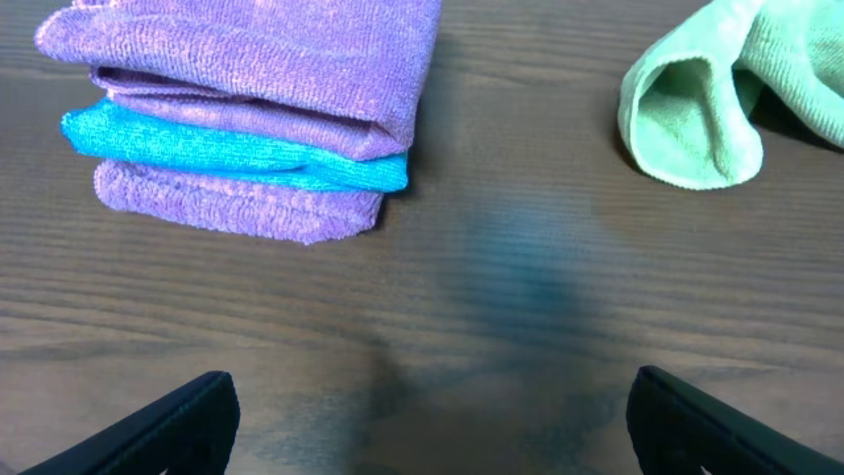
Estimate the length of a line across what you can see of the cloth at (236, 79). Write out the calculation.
Real span ≈ 14.2 cm
Opposite edges: (94, 79), (423, 79)
Apparent span = 423 − 94 = 329 px
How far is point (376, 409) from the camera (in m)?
0.178
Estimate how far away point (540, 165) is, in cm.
24.4
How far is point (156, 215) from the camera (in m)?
0.224
